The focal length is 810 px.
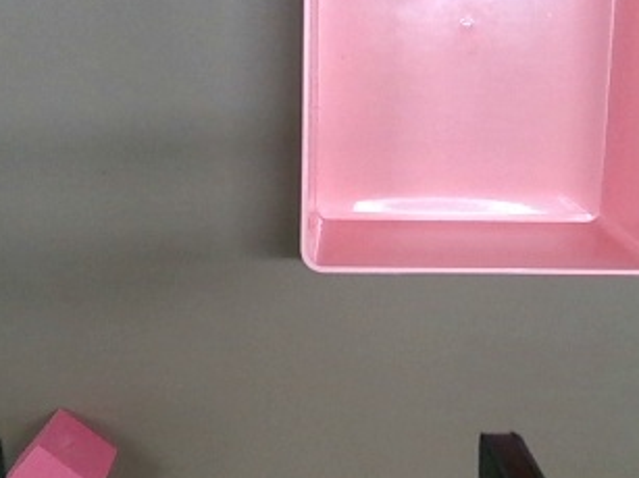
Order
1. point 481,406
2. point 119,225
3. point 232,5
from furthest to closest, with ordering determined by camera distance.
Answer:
point 481,406, point 119,225, point 232,5

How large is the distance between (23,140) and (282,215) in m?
0.208

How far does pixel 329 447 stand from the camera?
685 mm

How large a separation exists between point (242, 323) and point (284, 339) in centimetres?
3.6

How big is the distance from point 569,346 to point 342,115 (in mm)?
261

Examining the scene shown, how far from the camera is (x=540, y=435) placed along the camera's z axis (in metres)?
0.683

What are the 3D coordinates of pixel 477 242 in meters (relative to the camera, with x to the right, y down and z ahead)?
(0.113, 0.001, 0.585)

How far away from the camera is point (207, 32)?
589 millimetres

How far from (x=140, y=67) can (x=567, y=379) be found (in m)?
0.419

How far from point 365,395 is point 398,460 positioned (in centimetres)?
6.4

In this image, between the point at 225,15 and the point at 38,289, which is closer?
the point at 225,15

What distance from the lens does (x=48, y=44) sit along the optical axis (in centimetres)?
59.1

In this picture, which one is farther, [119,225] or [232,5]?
[119,225]

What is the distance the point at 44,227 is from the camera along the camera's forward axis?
0.630 meters

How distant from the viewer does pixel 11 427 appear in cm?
67.8

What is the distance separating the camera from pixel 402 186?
62.3cm

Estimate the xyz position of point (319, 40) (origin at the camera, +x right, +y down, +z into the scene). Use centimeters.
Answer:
(0.0, -14.9, 59.2)

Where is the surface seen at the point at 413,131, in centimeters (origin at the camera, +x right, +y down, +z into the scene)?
(7.1, -8.2, 61.2)

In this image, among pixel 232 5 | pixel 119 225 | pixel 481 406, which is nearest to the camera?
pixel 232 5

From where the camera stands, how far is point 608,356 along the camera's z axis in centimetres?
66.4

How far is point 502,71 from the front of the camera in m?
0.599

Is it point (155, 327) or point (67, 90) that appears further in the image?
point (155, 327)

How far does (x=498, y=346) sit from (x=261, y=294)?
19.4cm
